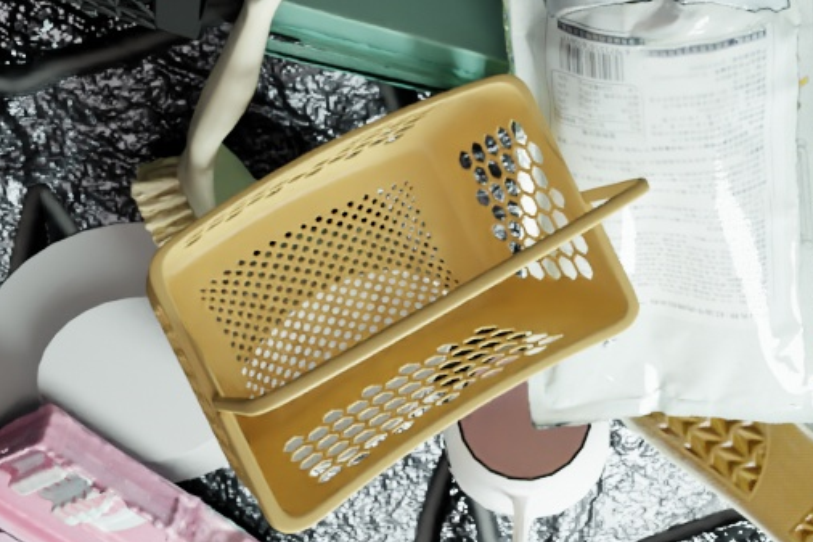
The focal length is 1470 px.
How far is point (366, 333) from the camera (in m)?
0.546
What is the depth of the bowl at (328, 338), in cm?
75.1
